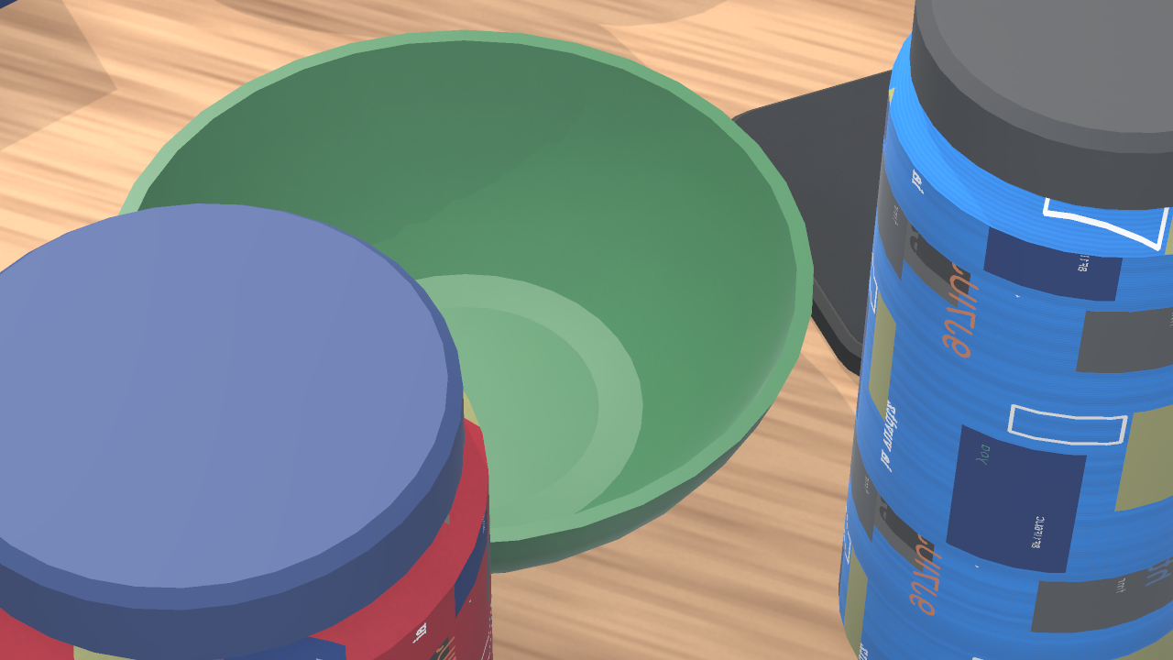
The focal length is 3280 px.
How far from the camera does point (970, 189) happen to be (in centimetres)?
46.9

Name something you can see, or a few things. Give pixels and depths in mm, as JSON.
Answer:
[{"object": "bowl", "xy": [540, 253], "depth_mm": 625}]

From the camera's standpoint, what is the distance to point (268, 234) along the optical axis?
46.2 cm

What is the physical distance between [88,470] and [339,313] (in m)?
0.043

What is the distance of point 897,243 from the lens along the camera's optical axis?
1.609ft

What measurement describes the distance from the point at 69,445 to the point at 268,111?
0.184 meters

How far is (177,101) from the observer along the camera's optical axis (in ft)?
2.180

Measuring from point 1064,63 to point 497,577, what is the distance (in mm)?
168

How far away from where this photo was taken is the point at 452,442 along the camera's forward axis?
438 mm

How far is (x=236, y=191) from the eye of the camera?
0.609 m

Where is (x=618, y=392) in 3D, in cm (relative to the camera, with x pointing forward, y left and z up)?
(60.6, -0.6, -1.2)

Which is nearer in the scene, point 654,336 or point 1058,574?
point 1058,574

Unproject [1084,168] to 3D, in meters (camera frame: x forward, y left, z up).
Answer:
(0.455, -0.069, 0.022)

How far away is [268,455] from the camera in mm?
434

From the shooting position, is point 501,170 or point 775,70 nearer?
point 501,170

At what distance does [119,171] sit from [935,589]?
0.206 m

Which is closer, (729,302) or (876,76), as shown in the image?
(729,302)

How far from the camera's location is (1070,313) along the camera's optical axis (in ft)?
1.550
